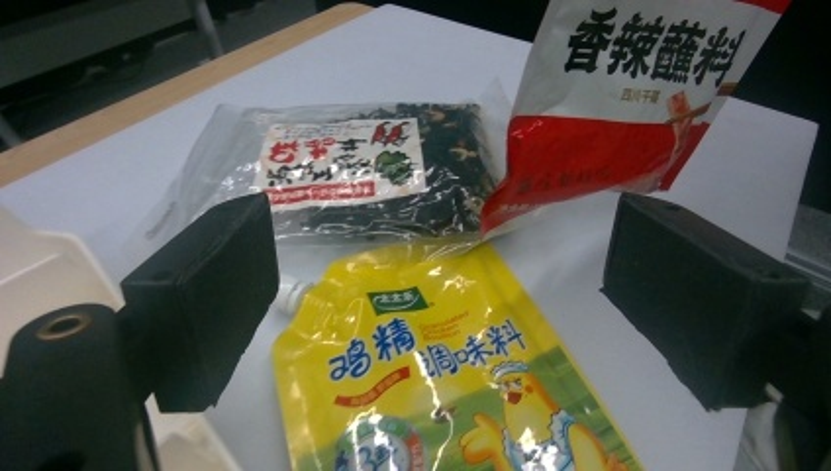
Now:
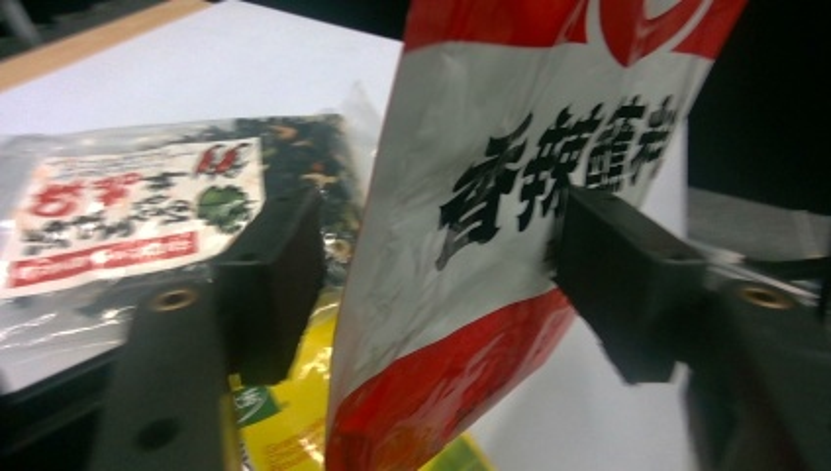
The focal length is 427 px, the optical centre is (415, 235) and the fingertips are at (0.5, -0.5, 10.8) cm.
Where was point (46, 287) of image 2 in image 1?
[281, 207]
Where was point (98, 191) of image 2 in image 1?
[308, 148]
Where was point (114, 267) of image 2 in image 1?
[322, 199]
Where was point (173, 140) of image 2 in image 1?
[353, 116]
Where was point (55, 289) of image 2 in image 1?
[287, 209]
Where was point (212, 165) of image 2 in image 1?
[384, 136]
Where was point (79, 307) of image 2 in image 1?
[301, 221]
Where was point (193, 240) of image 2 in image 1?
[372, 186]
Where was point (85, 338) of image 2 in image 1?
[306, 241]
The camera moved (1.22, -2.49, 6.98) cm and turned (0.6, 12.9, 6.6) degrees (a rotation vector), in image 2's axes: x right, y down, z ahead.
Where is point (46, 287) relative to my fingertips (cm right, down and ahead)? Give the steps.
Same point in image 1: (281, 207)
Lens distortion: small
Corrected for the turn = (281, 207) rotated by (-0.6, -12.9, -6.6) degrees = (163, 232)
Disparity in x = 163 - 46 = 117 px
Pixels from centre = 163 - 415 = -252 px
Depth = (focal length * move right - pixels from centre * move ahead) / disparity = (427 * 1.22 - (-252) * 6.98) / 117 = (520.94 - (-1758.96)) / 117 = 2279.9 / 117 = 19.5 cm
Right of the camera: about -17.1 cm
Down from the camera: about 2.4 cm
Offset = (right, down, depth) - fingertips = (-17.1, 2.4, 19.5) - (0.5, -0.5, 10.8) = (-17.6, 2.9, 8.7) cm
Between the fingers? no
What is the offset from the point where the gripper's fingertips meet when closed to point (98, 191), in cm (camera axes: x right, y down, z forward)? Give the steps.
Same point in image 1: (308, 148)
Lens distortion: small
Corrected for the turn = (308, 148) rotated by (-0.6, -12.9, -6.6) degrees = (188, 165)
Disparity in x = 188 - 98 = 90 px
Pixels from centre = 188 - 415 = -227 px
Depth = (focal length * move right - pixels from centre * move ahead) / disparity = (427 * 1.22 - (-227) * 6.98) / 90 = (520.94 - (-1584.46)) / 90 = 2105.4 / 90 = 23.4 cm
Right of the camera: about -17.6 cm
Down from the camera: about -2.4 cm
Offset = (right, down, depth) - fingertips = (-17.6, -2.4, 23.4) - (0.5, -0.5, 10.8) = (-18.1, -1.9, 12.6) cm
Between the fingers? no
